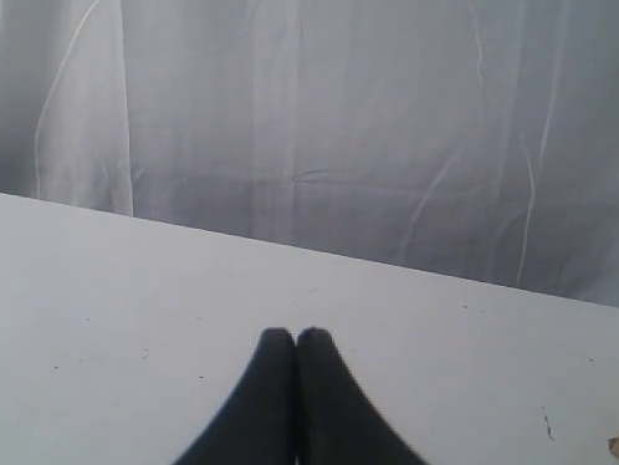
far object the point at x=220, y=353 vs the point at x=578, y=325: point at x=578, y=325
far object the point at x=192, y=418 vs the point at x=315, y=254: point at x=315, y=254
the point at x=586, y=52 distance from viewpoint (millimetres): 717
est. distance the point at x=605, y=102 to the point at x=192, y=418 (millimetres): 592
viewer distance to the point at x=605, y=102 (millimetres): 732
